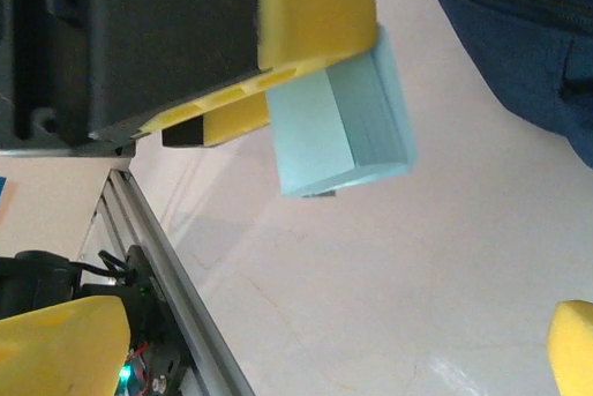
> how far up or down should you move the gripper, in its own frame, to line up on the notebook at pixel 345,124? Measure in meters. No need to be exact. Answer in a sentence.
The TCP, moving up or down in gripper coordinates to center on the notebook at pixel 345,124, needs to go 0.03 m up.
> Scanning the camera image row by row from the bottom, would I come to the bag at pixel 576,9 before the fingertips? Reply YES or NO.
NO.
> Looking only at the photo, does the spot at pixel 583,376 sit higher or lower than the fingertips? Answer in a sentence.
In the photo, the spot at pixel 583,376 appears lower than the fingertips.
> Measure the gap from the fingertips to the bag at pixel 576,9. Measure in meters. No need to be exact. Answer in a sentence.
From the end effector fingertips to the bag at pixel 576,9 it is 0.11 m.
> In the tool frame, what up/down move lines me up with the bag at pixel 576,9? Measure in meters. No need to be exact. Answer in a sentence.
The up/down move of the end effector in its own frame that lines it up with the bag at pixel 576,9 is 0.05 m up.
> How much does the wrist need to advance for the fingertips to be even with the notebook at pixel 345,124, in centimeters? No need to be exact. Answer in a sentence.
Projected onto the approach axis, the distance from the fingertips to the notebook at pixel 345,124 comes to 3 cm.
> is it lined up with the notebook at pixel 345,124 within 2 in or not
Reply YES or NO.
YES
